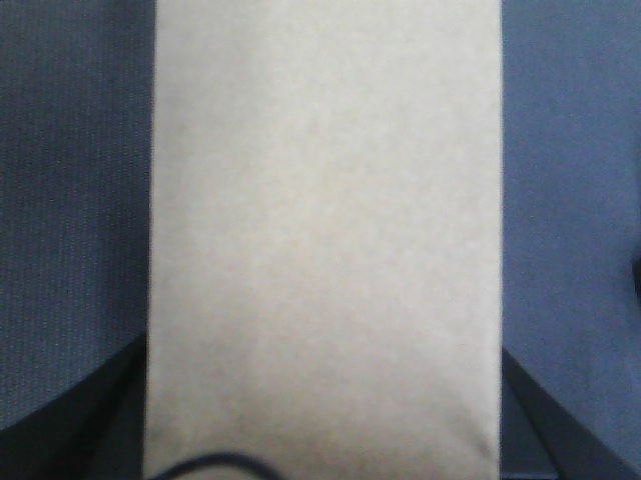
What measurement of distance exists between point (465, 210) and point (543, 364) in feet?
1.013

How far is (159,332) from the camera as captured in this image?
77 millimetres

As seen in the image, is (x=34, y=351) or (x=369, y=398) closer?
(x=369, y=398)

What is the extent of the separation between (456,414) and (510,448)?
1.0 centimetres

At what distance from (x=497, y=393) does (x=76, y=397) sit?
65 millimetres

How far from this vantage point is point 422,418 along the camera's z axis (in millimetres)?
74

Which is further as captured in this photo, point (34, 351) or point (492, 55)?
point (34, 351)

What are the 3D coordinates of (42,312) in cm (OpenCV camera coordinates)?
(-10.2, 3.5, 19.0)

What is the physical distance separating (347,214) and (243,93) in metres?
0.026

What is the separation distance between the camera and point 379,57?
8.0 cm

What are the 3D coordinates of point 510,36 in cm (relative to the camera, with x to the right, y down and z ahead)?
(15.0, -13.8, 37.4)

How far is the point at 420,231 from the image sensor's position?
3.04 inches

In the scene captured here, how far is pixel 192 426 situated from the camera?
7.4cm

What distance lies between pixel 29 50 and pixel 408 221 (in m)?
0.180

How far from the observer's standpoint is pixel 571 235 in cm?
37.2

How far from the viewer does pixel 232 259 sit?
7.7cm

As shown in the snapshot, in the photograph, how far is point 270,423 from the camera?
7.3 cm

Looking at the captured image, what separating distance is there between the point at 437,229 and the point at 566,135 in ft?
1.183

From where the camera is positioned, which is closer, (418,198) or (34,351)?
(418,198)

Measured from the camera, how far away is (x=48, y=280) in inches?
7.48

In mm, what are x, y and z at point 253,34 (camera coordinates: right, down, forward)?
(-9, -30, 80)
